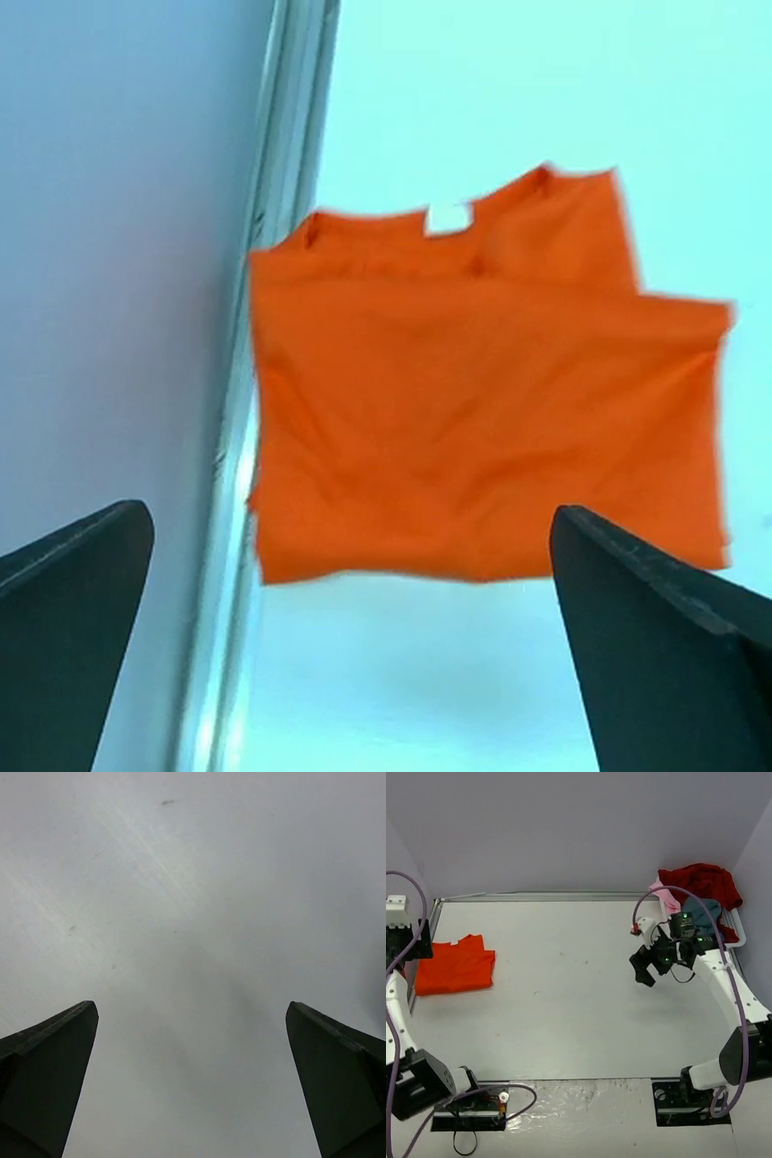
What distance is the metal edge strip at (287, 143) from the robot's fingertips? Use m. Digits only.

0.372

